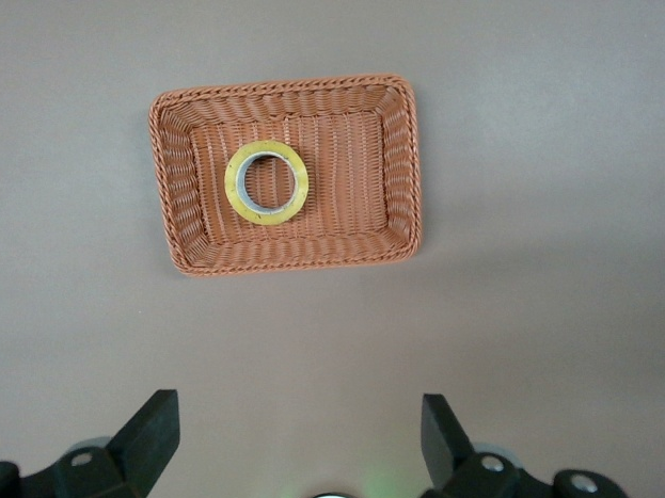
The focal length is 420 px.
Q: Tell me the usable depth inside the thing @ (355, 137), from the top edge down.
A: 5.9 cm
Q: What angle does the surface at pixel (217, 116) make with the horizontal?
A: 62 deg
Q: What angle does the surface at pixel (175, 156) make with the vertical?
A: 24 deg
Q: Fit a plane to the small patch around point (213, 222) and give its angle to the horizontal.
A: 1 deg
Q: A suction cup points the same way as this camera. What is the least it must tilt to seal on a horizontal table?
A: 10 deg
